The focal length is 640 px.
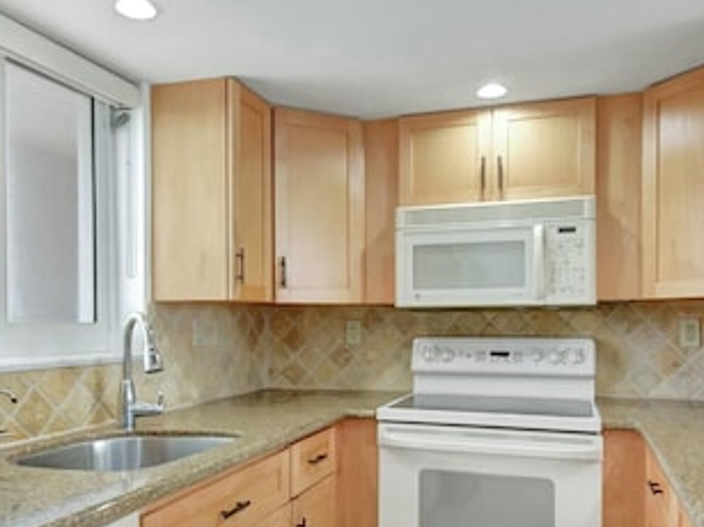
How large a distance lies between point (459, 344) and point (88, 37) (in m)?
1.76

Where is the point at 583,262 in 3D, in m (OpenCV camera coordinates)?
(0.85, 0.00, 2.32)

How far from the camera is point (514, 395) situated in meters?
2.61

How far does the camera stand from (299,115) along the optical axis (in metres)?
2.72

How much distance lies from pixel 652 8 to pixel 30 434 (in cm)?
210

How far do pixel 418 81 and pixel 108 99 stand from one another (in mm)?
1076

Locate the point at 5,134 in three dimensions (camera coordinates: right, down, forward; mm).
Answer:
(-998, -366, 1933)

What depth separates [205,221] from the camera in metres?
2.36

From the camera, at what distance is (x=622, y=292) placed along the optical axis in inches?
94.1

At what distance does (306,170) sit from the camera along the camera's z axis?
8.89 ft

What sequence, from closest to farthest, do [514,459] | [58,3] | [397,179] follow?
[58,3] → [514,459] → [397,179]

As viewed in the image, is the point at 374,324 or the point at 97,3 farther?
the point at 374,324

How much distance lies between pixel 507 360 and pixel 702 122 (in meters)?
1.13

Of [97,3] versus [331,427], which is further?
[331,427]

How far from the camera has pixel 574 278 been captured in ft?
7.63

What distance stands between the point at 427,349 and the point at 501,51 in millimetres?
1242

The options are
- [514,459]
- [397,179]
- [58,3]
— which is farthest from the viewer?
[397,179]

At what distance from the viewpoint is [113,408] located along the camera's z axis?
2135 mm

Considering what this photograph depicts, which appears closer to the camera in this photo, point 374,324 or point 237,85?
point 237,85

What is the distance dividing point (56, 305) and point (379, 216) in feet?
4.22

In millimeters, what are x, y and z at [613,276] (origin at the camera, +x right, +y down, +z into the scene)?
(995, 55, 2406)

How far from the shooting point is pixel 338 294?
269cm

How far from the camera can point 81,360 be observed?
204 cm
